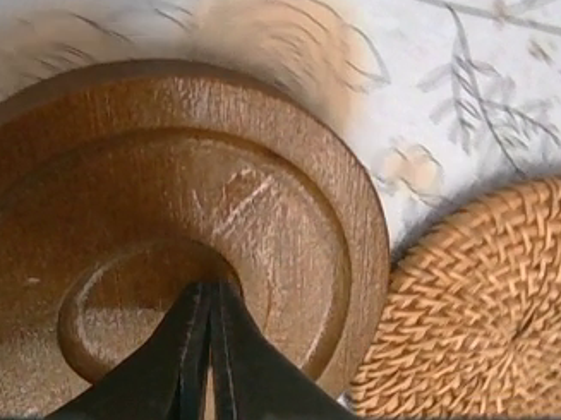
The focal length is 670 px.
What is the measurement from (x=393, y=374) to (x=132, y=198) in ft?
0.301

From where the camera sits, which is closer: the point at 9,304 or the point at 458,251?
the point at 9,304

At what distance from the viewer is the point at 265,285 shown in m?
0.146

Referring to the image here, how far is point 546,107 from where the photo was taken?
6.57 inches

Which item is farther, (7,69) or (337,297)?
(337,297)

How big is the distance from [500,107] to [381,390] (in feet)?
0.258

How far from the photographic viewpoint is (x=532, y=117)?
0.167m

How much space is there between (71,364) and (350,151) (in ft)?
0.239

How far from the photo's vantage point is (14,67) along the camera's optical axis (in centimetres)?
11.6

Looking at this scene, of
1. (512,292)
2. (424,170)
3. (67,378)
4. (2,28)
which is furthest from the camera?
(512,292)

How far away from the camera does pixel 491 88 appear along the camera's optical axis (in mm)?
158

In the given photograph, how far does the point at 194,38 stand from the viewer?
12.6 cm

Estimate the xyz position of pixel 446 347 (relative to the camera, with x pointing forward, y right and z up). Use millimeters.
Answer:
(183, 44, -37)

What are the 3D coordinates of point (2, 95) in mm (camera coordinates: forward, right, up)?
(117, -50, 21)

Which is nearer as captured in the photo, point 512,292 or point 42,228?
point 42,228

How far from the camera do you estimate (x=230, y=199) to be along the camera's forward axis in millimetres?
134

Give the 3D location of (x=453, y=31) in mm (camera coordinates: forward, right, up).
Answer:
(147, 37, 39)

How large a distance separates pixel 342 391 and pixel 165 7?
101 mm

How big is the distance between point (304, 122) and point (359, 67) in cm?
2.0

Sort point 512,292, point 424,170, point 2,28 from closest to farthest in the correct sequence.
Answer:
point 2,28, point 424,170, point 512,292

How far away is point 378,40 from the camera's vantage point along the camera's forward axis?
141 millimetres

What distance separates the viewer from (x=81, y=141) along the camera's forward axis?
0.117 meters

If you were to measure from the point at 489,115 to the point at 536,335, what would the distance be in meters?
0.071
